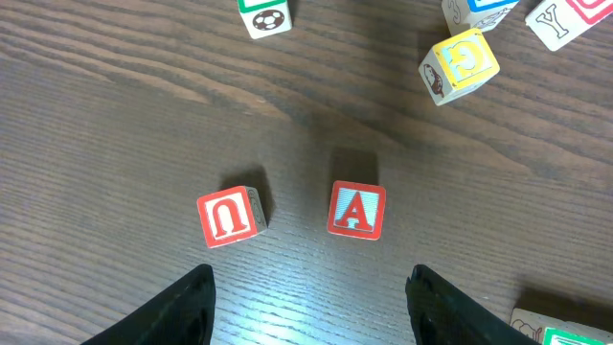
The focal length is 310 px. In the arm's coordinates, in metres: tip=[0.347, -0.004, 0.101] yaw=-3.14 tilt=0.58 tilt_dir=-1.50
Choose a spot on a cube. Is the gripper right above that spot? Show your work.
Cube: pixel (233, 219)
Spot straight below the gripper: (314, 244)
Error right in the image ~ -0.046 m
Error up in the image ~ 0.016 m
Image right, in the arm's axes = (cos(yaw), sin(yaw)) = (cos(-3.14), sin(-3.14)) = (-1.000, -0.002)
Image up, in the arm's axes = (-sin(yaw), cos(yaw)) = (0.002, -1.000)
Move = error right * image right + error up * image up = -0.046 * (-1.000, -0.002) + 0.016 * (0.002, -1.000) = (0.046, -0.016) m
Target = tip + move = (0.347, -0.004) + (0.046, -0.016) = (0.393, -0.020) m
Distance to move = sqrt(0.046**2 + (-0.016)**2) = 0.049 m
Lined up (within 0.02 m)? 0.049 >= 0.02, so no
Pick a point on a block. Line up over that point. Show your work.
Block: pixel (458, 66)
Spot straight below the gripper: (314, 244)
Error right in the image ~ 0.083 m
Error up in the image ~ 0.105 m
Image right, in the arm's axes = (cos(yaw), sin(yaw)) = (cos(-3.14), sin(-3.14)) = (-1.000, -0.002)
Image up, in the arm's axes = (-sin(yaw), cos(yaw)) = (0.002, -1.000)
Move = error right * image right + error up * image up = 0.083 * (-1.000, -0.002) + 0.105 * (0.002, -1.000) = (-0.083, -0.105) m
Target = tip + move = (0.347, -0.004) + (-0.083, -0.105) = (0.264, -0.109) m
Distance to move = sqrt((-0.083)**2 + (-0.105)**2) = 0.134 m
Already lined up (within 0.02 m)? 0.134 >= 0.02, so no
